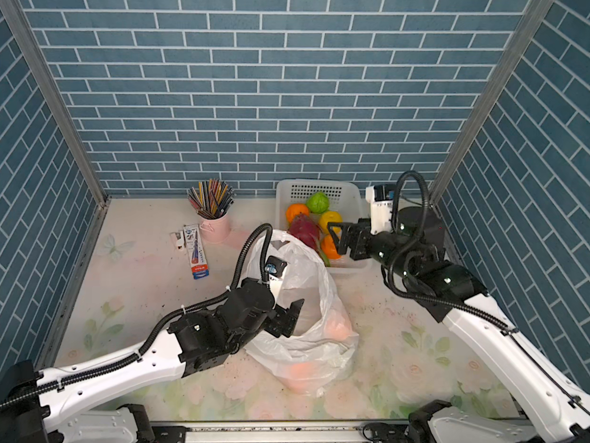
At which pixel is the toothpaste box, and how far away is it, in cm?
(195, 247), 107.9 cm
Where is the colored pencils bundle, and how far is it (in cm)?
(211, 198), 105.5 cm
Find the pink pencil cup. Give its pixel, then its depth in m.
(216, 230), 1.050 m
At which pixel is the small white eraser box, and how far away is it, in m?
(178, 242), 1.084 m
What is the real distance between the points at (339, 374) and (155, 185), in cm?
85.7
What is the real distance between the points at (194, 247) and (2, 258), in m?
0.48
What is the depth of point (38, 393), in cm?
41.0
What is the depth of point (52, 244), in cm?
98.3
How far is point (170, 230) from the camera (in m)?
1.13
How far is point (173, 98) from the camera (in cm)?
98.6
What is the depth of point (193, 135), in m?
1.07
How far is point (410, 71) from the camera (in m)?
0.93
